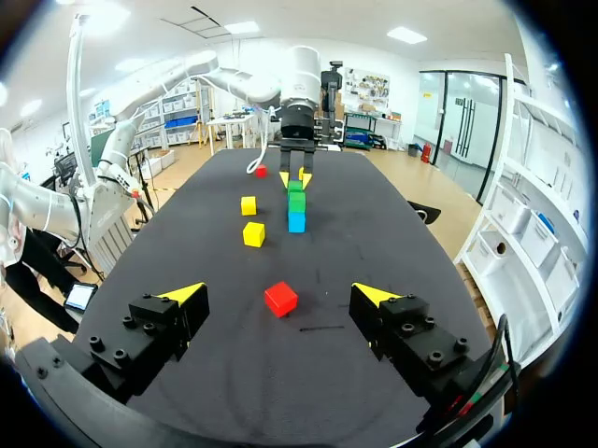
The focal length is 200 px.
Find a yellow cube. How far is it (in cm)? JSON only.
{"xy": [254, 232], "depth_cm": 33.2}
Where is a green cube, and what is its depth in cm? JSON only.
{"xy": [297, 196], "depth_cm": 37.8}
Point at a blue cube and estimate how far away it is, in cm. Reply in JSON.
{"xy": [295, 218], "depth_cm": 37.1}
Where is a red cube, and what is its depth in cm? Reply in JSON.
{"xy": [281, 298], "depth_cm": 22.7}
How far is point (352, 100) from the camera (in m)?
3.827
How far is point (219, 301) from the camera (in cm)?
24.9
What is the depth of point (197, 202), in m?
0.472
